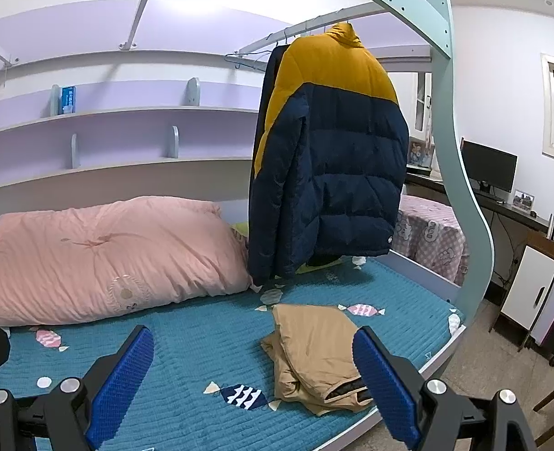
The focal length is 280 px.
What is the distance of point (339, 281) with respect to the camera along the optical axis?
105.0 centimetres

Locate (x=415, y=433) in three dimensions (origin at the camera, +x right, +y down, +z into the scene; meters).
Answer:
(0.046, 0.063, 0.062)

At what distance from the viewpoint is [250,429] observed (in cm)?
43.5

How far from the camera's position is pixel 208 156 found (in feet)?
4.575

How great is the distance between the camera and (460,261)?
0.968m

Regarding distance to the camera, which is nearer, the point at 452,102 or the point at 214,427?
the point at 214,427

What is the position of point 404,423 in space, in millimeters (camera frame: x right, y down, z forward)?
(46, 64, 70)

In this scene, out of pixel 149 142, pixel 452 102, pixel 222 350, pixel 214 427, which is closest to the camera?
pixel 214 427

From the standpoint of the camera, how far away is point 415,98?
1.933m

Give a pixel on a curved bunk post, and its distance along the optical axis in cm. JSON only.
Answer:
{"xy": [460, 162], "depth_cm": 84.2}

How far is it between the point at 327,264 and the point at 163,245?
0.676 m

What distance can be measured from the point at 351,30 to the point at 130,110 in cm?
98.7

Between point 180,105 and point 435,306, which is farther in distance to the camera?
point 180,105

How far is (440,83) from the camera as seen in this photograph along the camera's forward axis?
2.975 feet

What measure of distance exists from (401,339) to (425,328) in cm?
12.7

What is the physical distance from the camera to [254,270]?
84.2 centimetres

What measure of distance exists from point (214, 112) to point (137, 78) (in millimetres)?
440

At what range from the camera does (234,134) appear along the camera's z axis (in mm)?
1434
